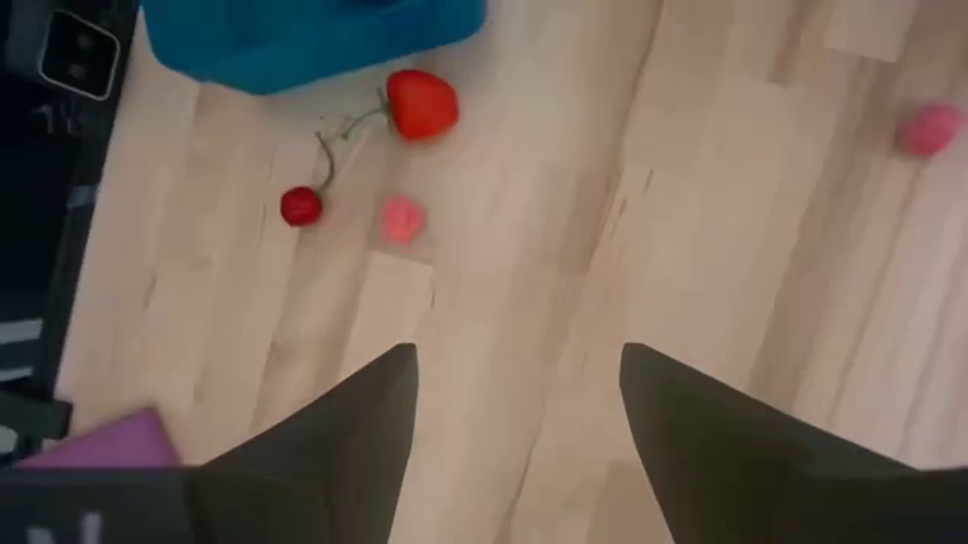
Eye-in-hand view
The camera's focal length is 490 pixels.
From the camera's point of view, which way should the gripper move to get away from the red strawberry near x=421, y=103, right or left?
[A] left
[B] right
B
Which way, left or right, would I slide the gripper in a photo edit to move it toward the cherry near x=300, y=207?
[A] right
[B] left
B
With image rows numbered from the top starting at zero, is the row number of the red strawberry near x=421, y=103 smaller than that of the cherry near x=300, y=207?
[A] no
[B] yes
B
